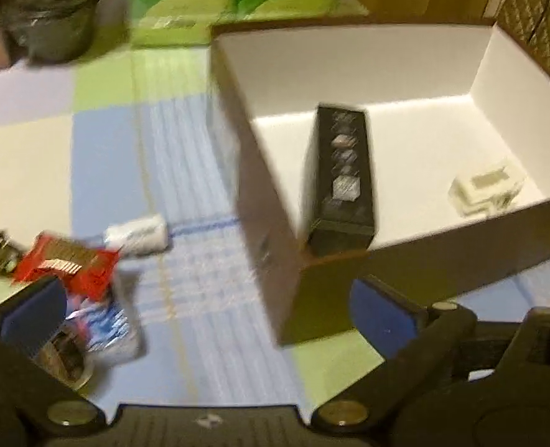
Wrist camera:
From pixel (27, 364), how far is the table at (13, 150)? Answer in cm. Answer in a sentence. A straight line from pixel (27, 364) to the table at (13, 150) would be 40.6cm long.
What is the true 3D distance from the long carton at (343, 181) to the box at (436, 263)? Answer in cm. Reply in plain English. Straight-line distance, the long carton at (343, 181) to the box at (436, 263): 8.7cm.
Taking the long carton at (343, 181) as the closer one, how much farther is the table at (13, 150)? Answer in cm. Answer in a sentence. Taking the long carton at (343, 181) as the reference, the table at (13, 150) is farther away by 7.9cm.
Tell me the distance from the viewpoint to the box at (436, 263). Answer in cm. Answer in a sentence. From where the picture was taken, the box at (436, 263) is about 28.9cm away.
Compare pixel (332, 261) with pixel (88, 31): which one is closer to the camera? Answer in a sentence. Between pixel (332, 261) and pixel (88, 31), the one that comes first in depth is pixel (332, 261).
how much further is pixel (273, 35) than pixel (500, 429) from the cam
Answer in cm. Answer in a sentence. From the camera, pixel (273, 35) is more distant than pixel (500, 429) by 33.2cm.
